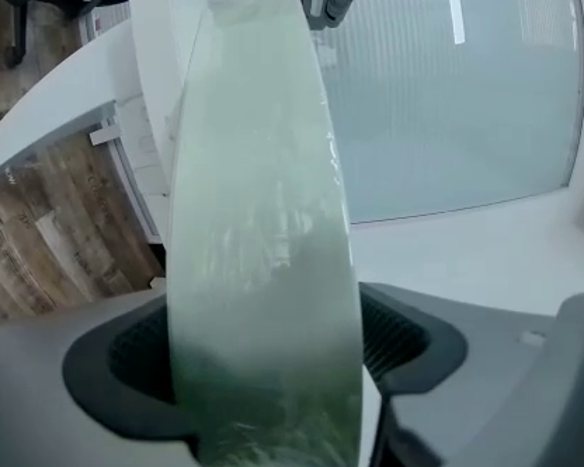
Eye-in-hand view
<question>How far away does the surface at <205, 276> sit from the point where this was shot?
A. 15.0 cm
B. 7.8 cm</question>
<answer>B</answer>
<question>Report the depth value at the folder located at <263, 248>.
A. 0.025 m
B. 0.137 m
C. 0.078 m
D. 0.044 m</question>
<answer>C</answer>
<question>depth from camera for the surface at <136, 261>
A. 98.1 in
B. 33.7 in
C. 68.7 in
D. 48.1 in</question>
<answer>B</answer>
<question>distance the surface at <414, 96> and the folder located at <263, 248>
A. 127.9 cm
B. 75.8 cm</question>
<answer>B</answer>
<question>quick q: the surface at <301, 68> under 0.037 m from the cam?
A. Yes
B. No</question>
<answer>B</answer>
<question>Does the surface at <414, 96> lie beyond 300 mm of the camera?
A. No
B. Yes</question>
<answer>B</answer>
